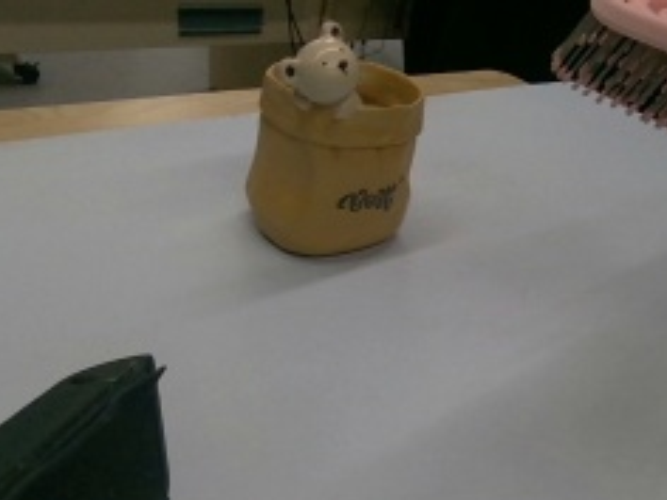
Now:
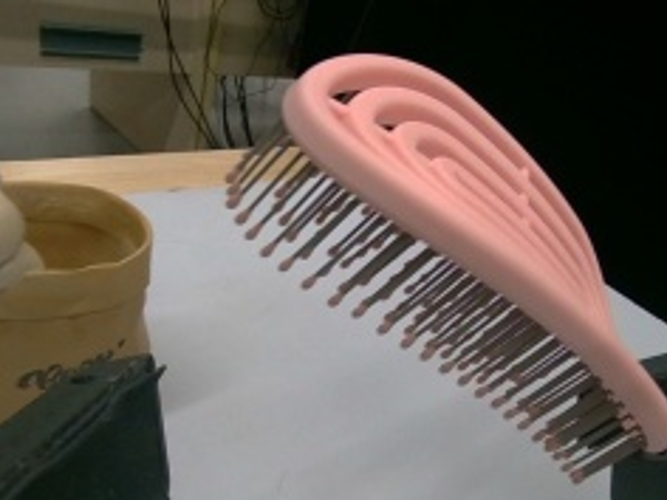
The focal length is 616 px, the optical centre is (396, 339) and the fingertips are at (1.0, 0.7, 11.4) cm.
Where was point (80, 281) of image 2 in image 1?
[388, 116]
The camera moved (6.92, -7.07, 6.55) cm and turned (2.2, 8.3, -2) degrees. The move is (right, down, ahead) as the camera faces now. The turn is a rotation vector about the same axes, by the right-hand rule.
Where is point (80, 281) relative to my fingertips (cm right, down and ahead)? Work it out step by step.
Match in image 1: (388, 116)
Lens distortion: small
With the camera's turn undone = (388, 116) rotated by (-2.2, -8.3, 2) degrees = (306, 138)
Disparity in x = 306 - 80 = 226 px
Pixels from centre = 306 - 396 = -90 px
Depth = (focal length * move right - pixels from centre * move ahead) / disparity = (616 * 6.92 - (-90) * 6.55) / 226 = (4262.72 - (-589.5)) / 226 = 4852.22 / 226 = 21.5 cm
Right of the camera = (x - centre x) * depth / focal length = (80 - 396) * 21.5 / 616 = -11.0 cm
Down from the camera = (y - centre y) * depth / focal length = (281 - 339) * 21.5 / 616 = -2.0 cm
Offset = (right, down, depth) - fingertips = (-11.0, -2.0, 21.5) - (1.0, 0.7, 11.4) = (-12.0, -2.7, 10.1) cm
Between the fingers? no
